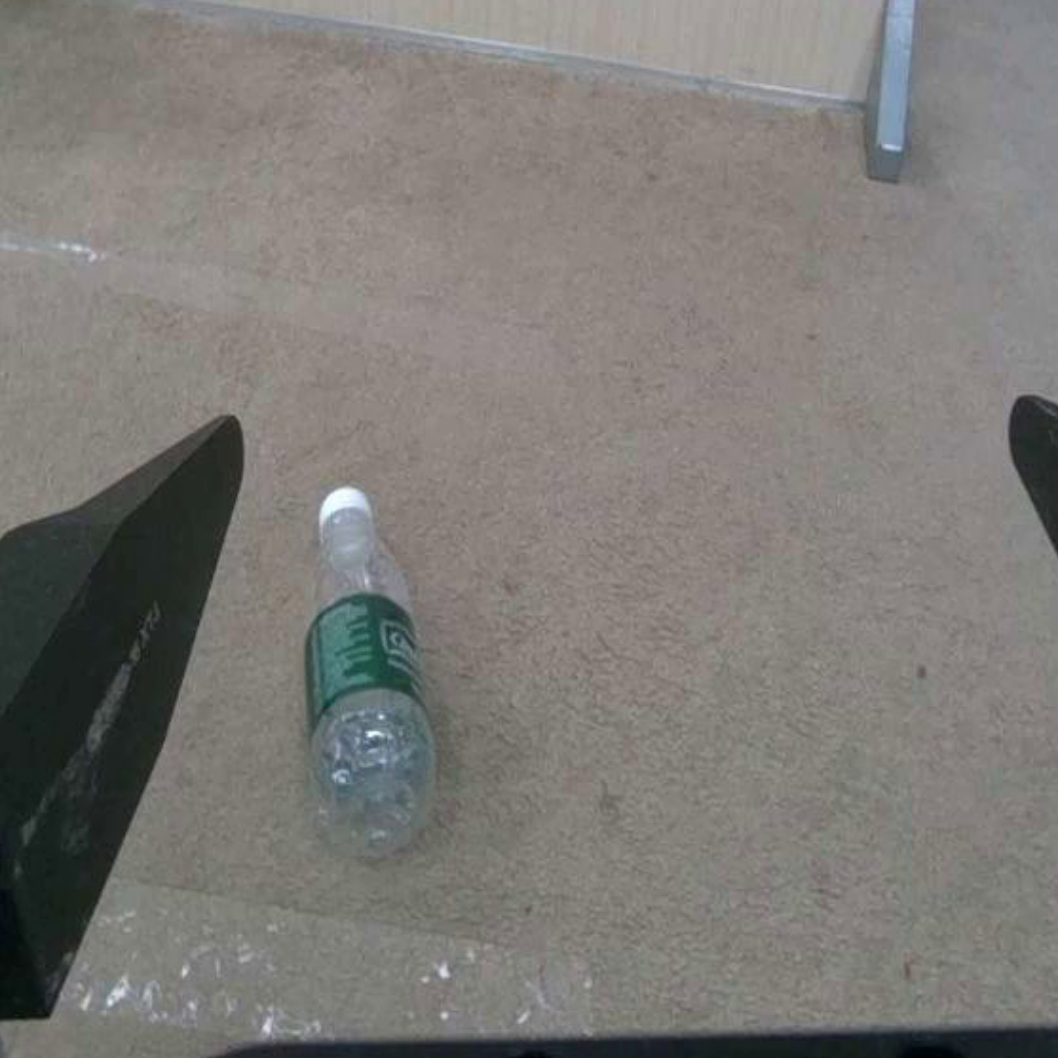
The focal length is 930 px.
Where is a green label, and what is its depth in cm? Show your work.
Pixel: (359, 642)
Edges: (306, 666), (417, 647)
Apparent size = √((417 − 306)² + (666 − 647)²) = 113 px
Physical size ≈ 5.6 cm
Distance from the camera = focal length × physical size ÷ apparent size = 930 × 5.6 ÷ 113 = 46.1 cm
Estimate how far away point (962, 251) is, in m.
0.89
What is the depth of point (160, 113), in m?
0.92
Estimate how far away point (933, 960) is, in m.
0.46
